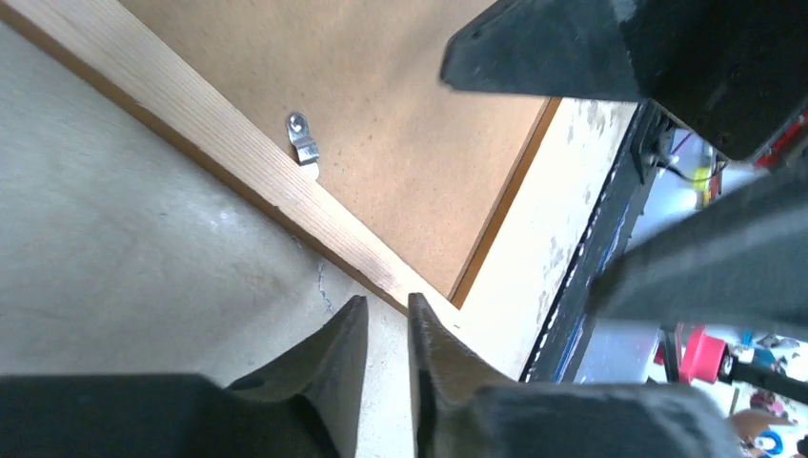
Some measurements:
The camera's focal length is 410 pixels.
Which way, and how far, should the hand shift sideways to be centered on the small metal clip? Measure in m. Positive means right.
-0.029
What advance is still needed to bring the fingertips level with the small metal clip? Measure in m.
0.035
